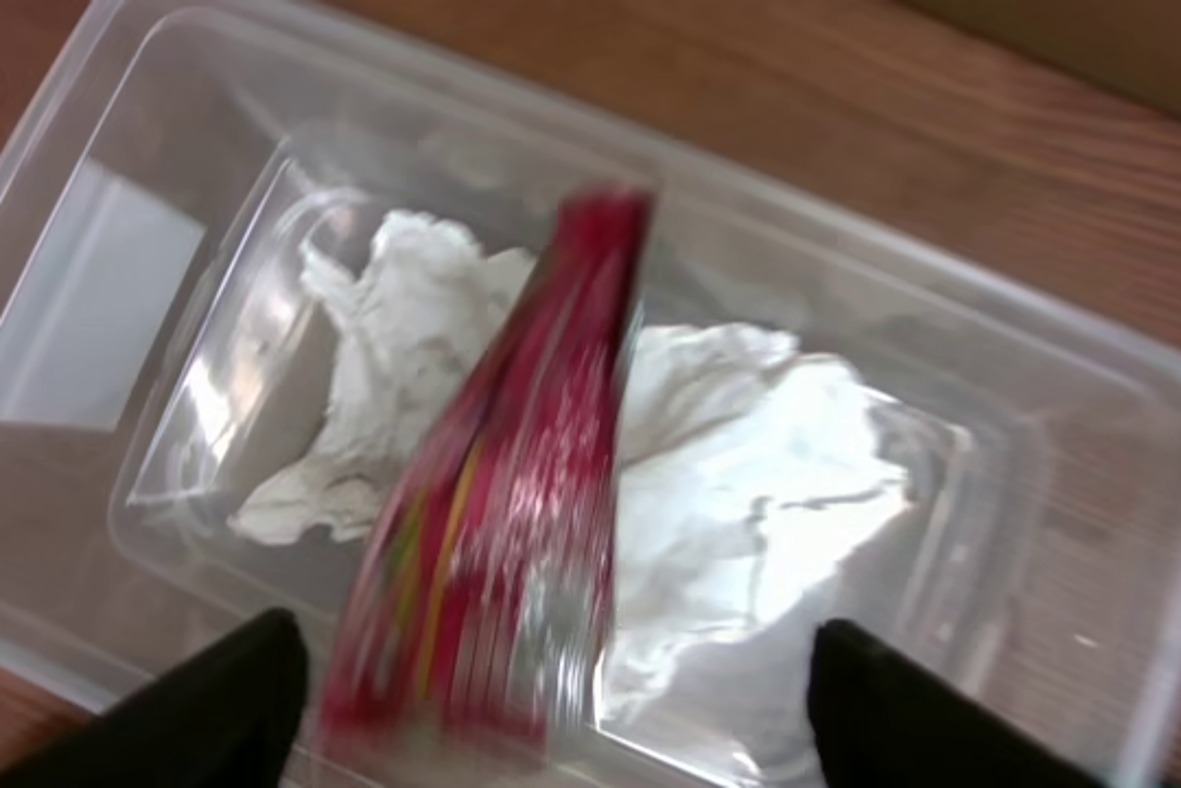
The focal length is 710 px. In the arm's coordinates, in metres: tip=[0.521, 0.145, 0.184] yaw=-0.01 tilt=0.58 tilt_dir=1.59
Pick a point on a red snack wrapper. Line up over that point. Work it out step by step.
Red snack wrapper: pixel (512, 482)
Where the gripper would land: (565, 541)
Gap right in the image ≈ -0.011 m
Gap up in the image ≈ 0.022 m
Image right, in the arm's axes = (cos(yaw), sin(yaw)) = (cos(-0.01), sin(-0.01)) = (1.000, -0.010)
Image up, in the arm's axes = (-sin(yaw), cos(yaw)) = (0.010, 1.000)
Move = gap right × image right + gap up × image up = -0.011 × (1.000, -0.010) + 0.022 × (0.010, 1.000) = (-0.011, 0.022) m
Goal = tip + move = (0.521, 0.145) + (-0.011, 0.022) = (0.510, 0.167) m
Length of the move = √((-0.011)² + 0.022²) = 0.025 m
Lined up before the move (within 0.02 m)? 0.025 ≥ 0.02, so no
